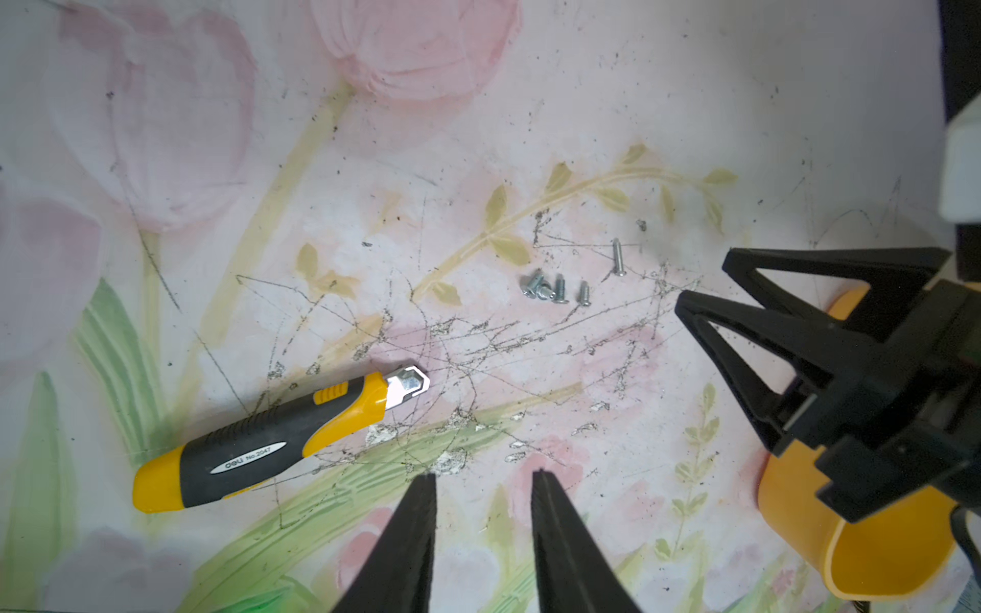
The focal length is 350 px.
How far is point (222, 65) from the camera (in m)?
0.17
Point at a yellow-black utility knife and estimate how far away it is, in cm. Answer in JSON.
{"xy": [247, 452], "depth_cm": 18.7}
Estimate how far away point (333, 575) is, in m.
0.24
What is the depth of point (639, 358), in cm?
26.5
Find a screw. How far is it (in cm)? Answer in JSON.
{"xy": [618, 252], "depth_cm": 24.3}
